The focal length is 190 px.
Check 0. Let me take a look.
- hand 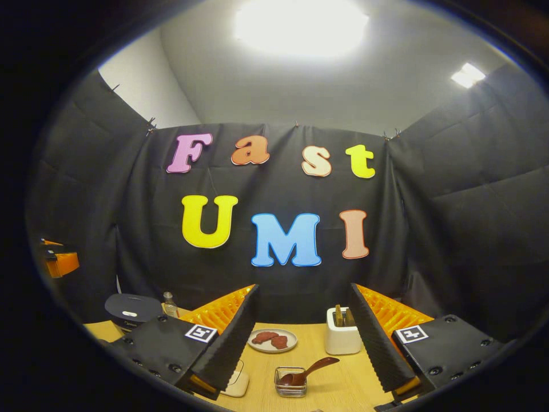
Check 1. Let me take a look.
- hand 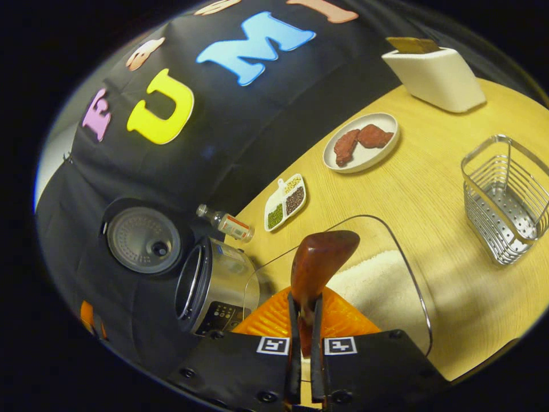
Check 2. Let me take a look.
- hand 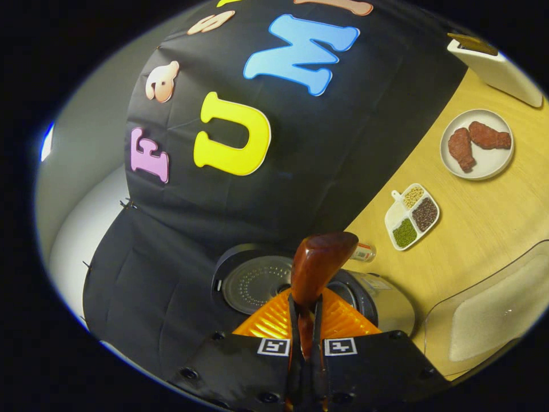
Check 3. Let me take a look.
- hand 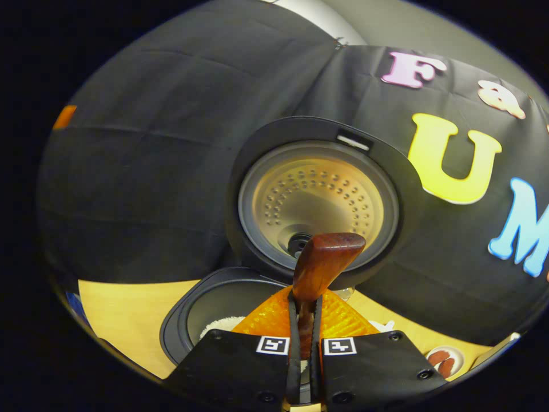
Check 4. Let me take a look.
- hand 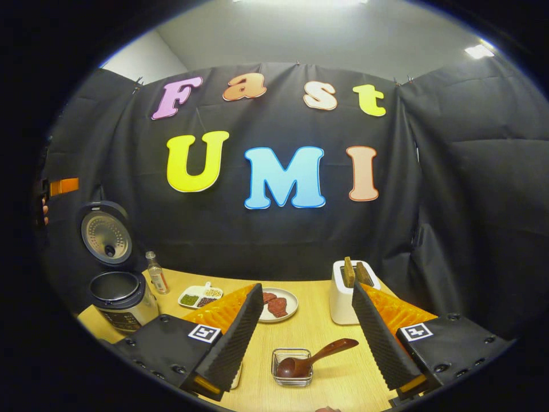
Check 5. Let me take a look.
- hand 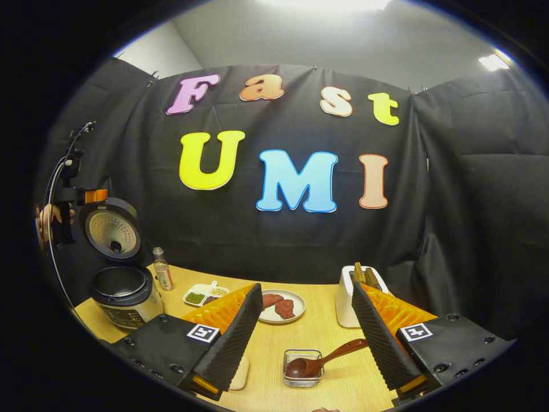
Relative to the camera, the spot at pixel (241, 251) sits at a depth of 0.802 metres.
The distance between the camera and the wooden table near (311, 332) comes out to 0.403 metres.
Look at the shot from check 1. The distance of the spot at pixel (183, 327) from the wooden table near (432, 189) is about 0.493 metres.
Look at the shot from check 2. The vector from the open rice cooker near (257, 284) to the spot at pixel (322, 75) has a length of 0.641 metres.
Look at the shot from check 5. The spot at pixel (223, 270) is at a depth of 0.804 metres.
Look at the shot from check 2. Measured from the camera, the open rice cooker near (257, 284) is 0.351 metres away.
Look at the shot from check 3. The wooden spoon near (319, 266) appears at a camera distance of 0.090 metres.
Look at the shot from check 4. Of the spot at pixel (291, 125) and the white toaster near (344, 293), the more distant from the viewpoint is the spot at pixel (291, 125).
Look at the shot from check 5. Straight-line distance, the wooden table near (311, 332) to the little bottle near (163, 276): 0.553 metres.
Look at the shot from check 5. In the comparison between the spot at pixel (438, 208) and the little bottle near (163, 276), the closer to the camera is the little bottle near (163, 276).
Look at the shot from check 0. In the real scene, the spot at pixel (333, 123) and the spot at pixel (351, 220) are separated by 2.389 metres, point to point.
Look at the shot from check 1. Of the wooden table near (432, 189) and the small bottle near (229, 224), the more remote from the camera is the small bottle.
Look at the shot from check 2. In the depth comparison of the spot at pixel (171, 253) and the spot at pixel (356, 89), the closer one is the spot at pixel (356, 89).
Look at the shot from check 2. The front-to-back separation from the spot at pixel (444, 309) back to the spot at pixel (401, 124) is 0.252 metres.
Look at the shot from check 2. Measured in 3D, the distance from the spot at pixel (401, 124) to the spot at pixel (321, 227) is 0.545 metres.
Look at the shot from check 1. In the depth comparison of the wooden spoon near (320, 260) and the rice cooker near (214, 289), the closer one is the wooden spoon.
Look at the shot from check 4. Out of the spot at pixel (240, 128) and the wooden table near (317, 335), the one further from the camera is the spot at pixel (240, 128).
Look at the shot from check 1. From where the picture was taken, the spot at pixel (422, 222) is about 0.189 metres away.
